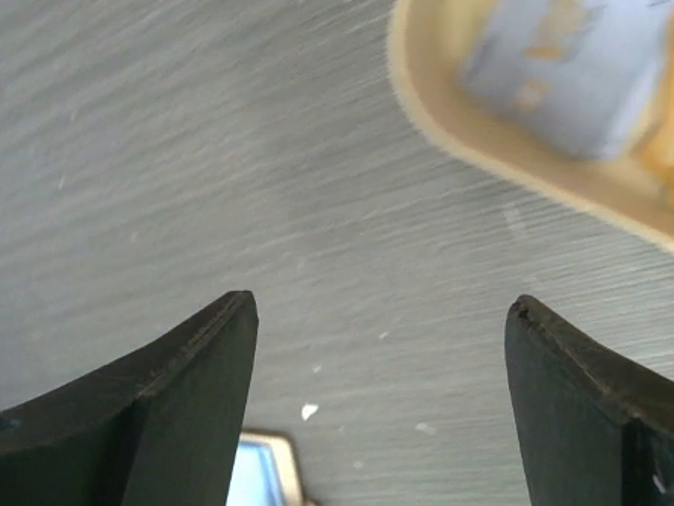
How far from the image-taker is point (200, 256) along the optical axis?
13.46 inches

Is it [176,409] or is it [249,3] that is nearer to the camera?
[176,409]

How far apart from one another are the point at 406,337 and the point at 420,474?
0.247ft

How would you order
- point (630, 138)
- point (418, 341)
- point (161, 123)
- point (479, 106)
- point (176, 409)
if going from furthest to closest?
point (161, 123) → point (418, 341) → point (479, 106) → point (630, 138) → point (176, 409)

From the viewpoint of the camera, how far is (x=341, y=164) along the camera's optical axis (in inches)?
11.27

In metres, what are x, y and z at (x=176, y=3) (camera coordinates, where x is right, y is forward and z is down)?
(-0.072, 0.298, -0.113)

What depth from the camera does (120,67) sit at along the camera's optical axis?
1.067ft

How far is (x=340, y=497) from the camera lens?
1.163 ft

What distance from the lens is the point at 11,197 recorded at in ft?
1.296

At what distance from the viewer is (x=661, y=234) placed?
7.76 inches

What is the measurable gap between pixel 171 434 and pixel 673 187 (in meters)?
0.191

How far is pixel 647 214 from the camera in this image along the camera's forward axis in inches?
8.33

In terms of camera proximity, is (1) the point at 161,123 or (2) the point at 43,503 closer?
(2) the point at 43,503

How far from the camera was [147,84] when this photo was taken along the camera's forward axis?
32.1cm

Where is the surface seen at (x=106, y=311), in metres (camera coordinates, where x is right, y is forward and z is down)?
(-0.131, 0.389, 0.033)

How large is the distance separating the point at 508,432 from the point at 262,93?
0.616 feet

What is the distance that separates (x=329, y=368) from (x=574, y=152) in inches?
6.39
